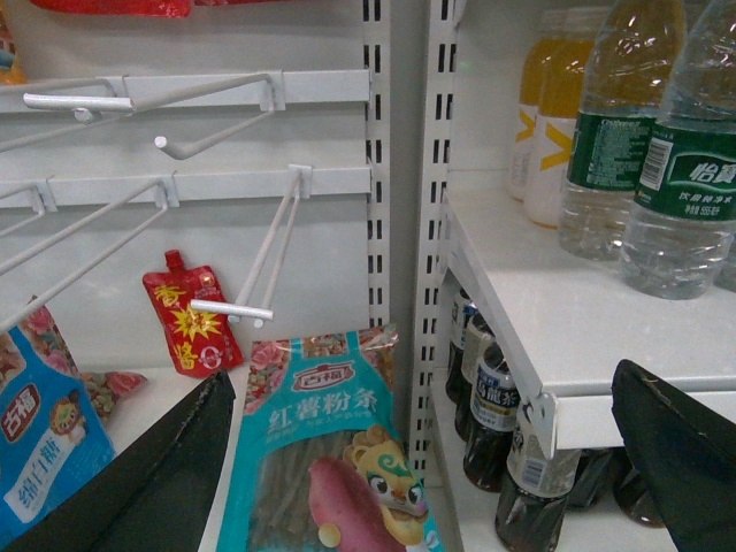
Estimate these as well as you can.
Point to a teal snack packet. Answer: (327,459)
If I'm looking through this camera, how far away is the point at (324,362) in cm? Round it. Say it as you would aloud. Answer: Fifty-nine centimetres.
